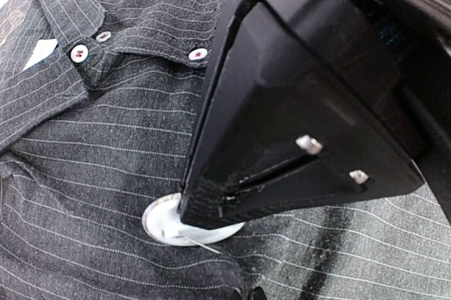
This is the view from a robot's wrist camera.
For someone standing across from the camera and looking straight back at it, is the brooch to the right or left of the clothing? left
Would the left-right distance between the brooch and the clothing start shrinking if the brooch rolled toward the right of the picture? no
